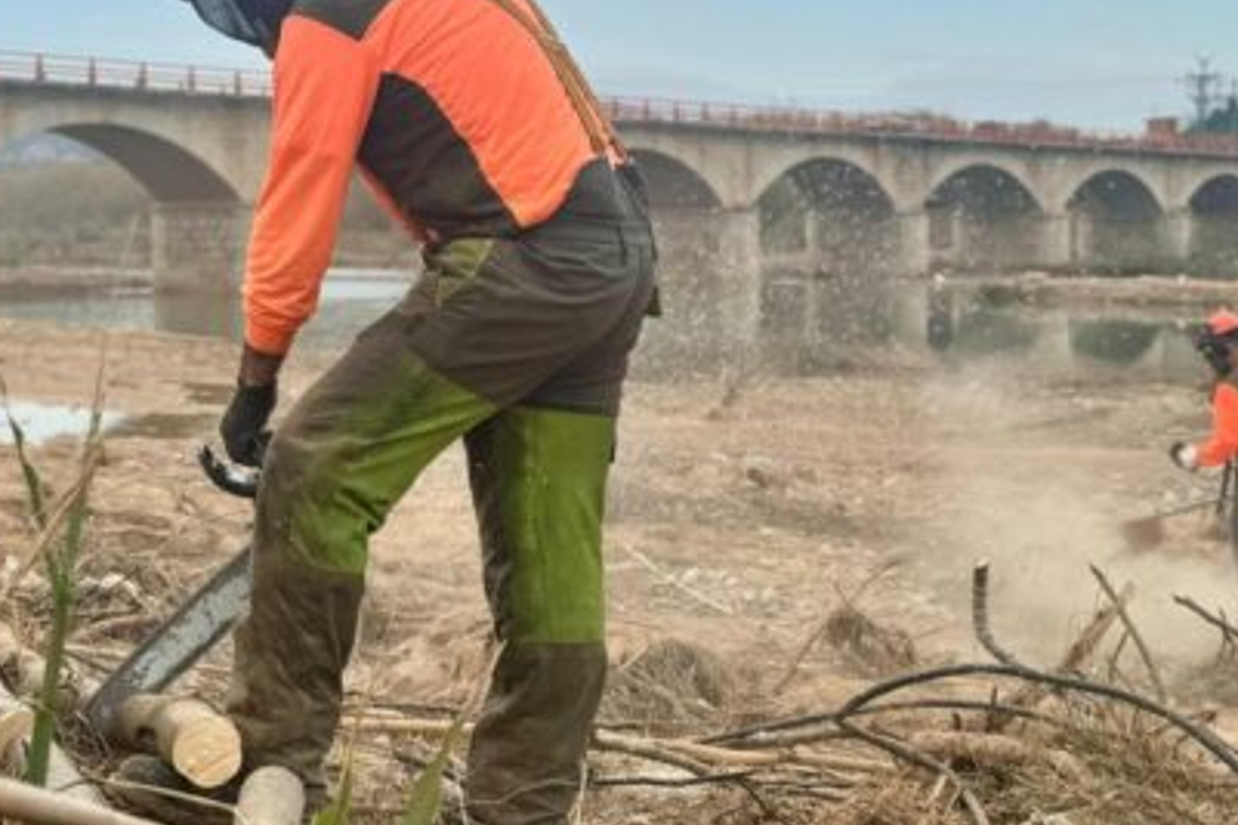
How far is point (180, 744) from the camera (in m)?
3.09
